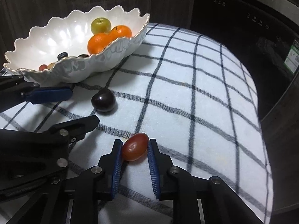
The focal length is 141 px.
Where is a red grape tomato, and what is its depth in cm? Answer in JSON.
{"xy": [135, 146], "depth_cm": 11.5}
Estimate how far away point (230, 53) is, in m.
0.264
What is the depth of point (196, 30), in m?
0.601
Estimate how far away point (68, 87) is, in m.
0.157
